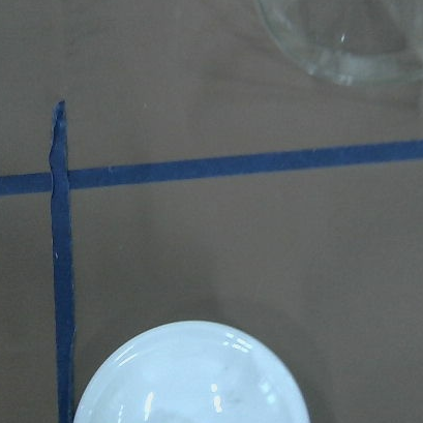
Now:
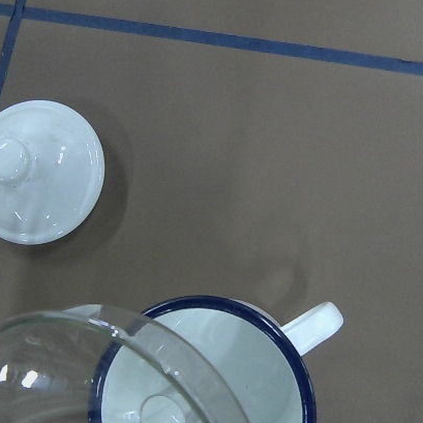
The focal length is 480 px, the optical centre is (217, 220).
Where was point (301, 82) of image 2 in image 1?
out of view
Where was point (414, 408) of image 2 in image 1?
out of view
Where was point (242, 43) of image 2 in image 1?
out of view
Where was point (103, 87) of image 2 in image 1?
[245, 266]
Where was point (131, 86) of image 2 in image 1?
[289, 254]
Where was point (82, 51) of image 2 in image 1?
[191, 219]
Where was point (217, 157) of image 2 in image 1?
out of view
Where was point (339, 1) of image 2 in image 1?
out of view
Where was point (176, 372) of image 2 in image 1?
out of view
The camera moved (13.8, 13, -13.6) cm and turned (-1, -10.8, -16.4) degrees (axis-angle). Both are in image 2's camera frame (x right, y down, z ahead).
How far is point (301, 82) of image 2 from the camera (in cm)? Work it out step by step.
Same point in image 1: out of view, so can't triangulate
Depth by eye ≈ 34.3 cm
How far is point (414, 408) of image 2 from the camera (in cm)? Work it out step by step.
Same point in image 1: out of view, so can't triangulate
Depth by eye ≈ 30.8 cm
